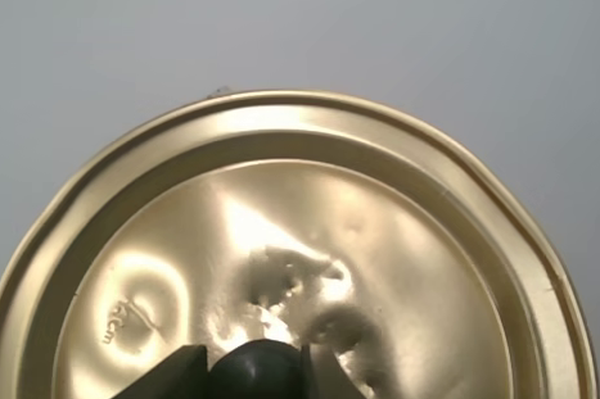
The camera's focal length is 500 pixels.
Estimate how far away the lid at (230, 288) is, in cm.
13.8
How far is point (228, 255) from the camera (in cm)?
14.1
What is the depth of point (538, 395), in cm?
13.0
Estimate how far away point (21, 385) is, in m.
0.140
